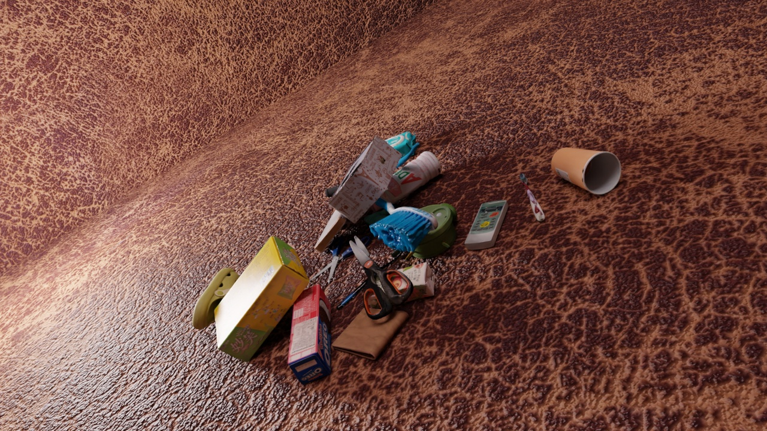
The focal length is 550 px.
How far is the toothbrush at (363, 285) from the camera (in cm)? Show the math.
Edge pixels: (338, 309), (401, 251)
Real size across the view ~ 17.1 cm
Apparent size = sqrt((401 - 338)**2 + (309 - 251)**2) = 86 px
Depth = focal length * real size / apparent size = 550 * 17.1 / 86 = 109.4 cm
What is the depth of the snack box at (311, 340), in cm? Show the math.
Edge pixels: (308, 288), (308, 382)
Real size across the view ~ 17.2 cm
Apparent size = 382 - 288 = 94 px
Depth = focal length * real size / apparent size = 550 * 17.2 / 94 = 100.6 cm
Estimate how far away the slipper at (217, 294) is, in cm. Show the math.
Edge pixels: (229, 267), (196, 328)
Real size across the view ~ 15.7 cm
Apparent size = sqrt((229 - 196)**2 + (328 - 267)**2) = 69 px
Depth = focal length * real size / apparent size = 550 * 15.7 / 69 = 125.1 cm
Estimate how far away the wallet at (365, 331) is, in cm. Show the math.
Edge pixels: (331, 345), (408, 315)
Real size across the view ~ 14.3 cm
Apparent size = sqrt((408 - 331)**2 + (345 - 315)**2) = 83 px
Depth = focal length * real size / apparent size = 550 * 14.3 / 83 = 94.8 cm
